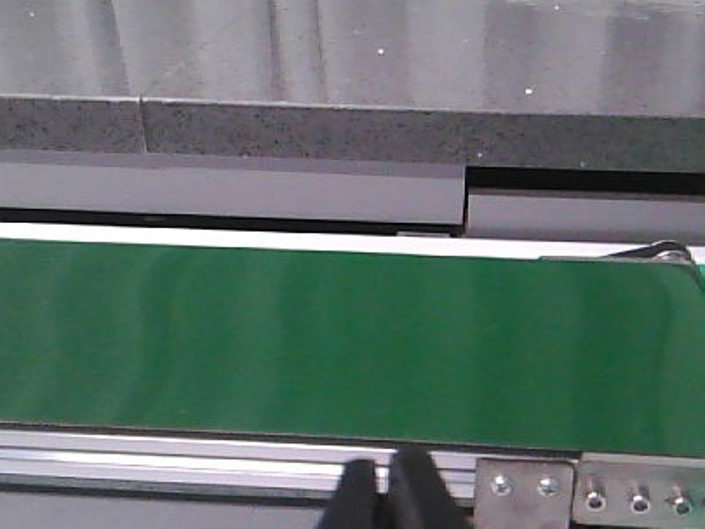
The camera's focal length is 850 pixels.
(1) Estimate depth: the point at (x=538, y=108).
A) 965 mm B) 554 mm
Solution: B
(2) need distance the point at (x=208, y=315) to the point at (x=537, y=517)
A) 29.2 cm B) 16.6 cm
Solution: B
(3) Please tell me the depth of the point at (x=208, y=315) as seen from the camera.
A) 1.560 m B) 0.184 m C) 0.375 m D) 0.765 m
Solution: C
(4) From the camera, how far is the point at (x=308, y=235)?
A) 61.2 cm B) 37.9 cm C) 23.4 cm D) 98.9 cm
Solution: A
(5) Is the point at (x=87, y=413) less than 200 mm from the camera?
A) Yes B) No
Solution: B
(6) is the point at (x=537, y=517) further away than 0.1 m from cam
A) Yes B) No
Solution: A
